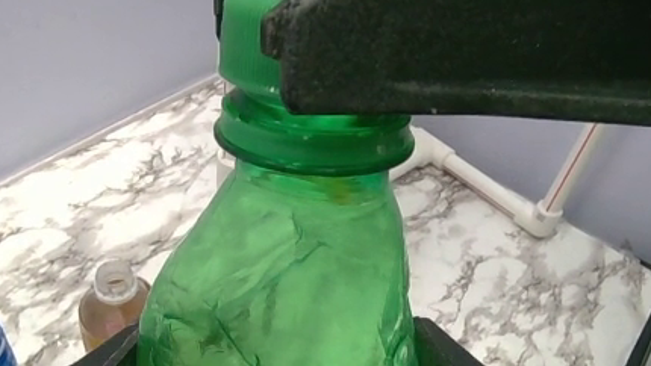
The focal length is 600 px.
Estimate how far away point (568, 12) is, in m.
0.08
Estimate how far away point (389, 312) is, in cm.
11.4
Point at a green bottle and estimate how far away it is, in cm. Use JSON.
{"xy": [276, 360], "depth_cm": 10.7}
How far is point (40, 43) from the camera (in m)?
0.69
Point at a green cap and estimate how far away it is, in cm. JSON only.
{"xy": [336, 145], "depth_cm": 9.8}
